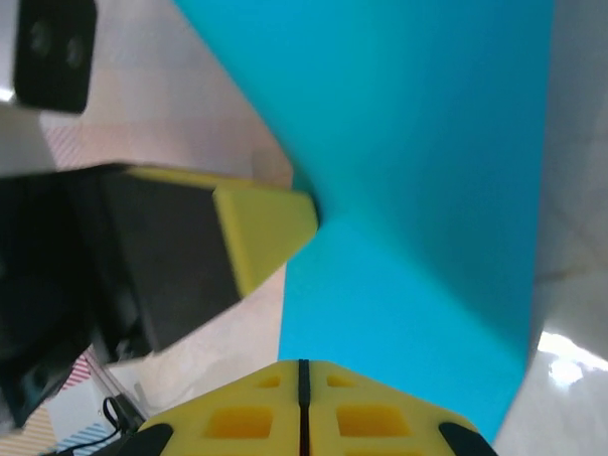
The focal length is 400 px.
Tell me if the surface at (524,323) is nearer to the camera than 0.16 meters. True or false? true
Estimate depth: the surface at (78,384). 68 centimeters
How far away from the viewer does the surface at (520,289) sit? 10 centimeters
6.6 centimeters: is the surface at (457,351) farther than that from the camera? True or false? true
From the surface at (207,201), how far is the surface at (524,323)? 9 centimeters
